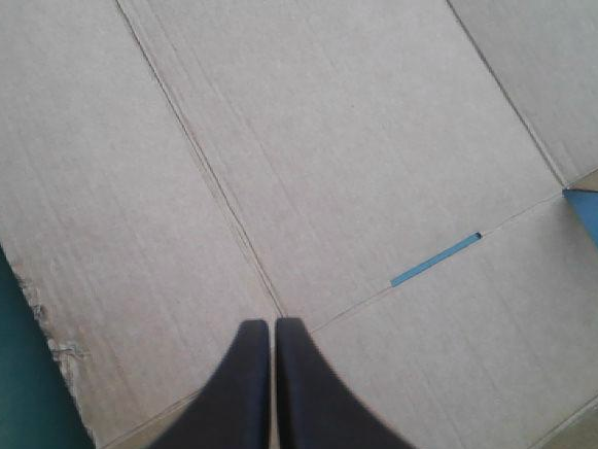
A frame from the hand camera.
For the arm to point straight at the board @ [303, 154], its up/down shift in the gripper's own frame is 0.8 centimetres up.
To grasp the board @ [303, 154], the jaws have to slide right.
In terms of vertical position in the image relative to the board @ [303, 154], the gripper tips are further down.
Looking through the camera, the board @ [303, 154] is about 27.5 centimetres away.
